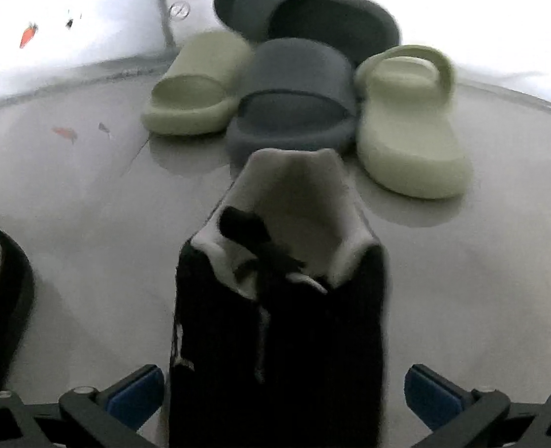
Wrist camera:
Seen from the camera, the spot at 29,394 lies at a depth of 176 mm.
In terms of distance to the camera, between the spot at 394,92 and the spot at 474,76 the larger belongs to the spot at 474,76.
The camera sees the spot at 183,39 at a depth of 528 mm.
